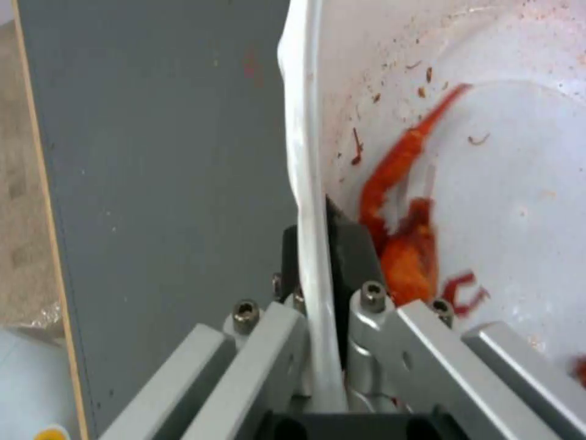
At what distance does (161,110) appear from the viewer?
169mm

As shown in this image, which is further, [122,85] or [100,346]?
[122,85]

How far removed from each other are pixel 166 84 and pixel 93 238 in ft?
0.25

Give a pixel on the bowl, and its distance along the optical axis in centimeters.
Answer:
(488, 183), 16.0 centimeters

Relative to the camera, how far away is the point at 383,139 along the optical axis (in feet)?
0.53

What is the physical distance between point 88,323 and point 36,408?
0.56 m

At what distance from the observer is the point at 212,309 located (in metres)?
0.14

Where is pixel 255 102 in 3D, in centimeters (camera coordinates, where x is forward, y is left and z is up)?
(17.2, 2.2, 5.1)

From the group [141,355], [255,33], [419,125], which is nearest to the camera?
[141,355]

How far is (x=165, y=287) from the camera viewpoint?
5.78 inches

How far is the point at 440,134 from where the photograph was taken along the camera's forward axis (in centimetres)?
16.1

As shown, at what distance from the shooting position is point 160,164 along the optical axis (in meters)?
0.16

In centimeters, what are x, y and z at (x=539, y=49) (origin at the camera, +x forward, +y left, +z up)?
(15.9, -13.3, 6.8)

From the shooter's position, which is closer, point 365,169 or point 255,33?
point 365,169

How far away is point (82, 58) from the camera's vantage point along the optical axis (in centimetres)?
17.7

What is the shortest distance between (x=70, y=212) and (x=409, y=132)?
18.3 cm

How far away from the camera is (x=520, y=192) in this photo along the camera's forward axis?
15.9cm

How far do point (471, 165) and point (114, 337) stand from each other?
0.20 m
